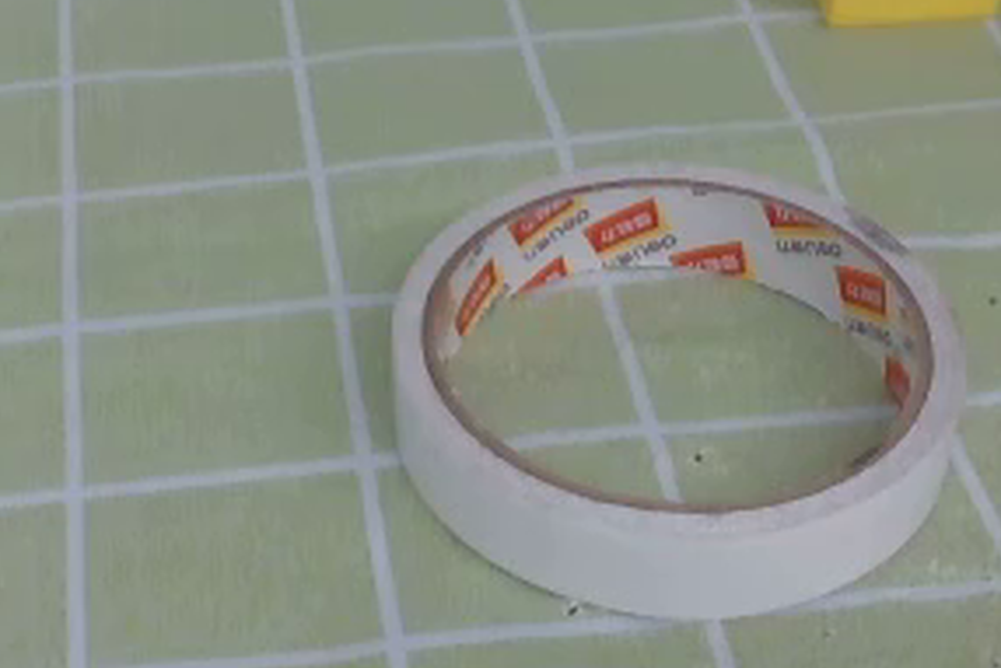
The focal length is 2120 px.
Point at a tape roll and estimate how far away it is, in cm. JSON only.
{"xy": [610, 550], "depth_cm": 33.4}
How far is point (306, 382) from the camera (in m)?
0.385
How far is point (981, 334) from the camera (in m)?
0.390
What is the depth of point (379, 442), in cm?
37.2
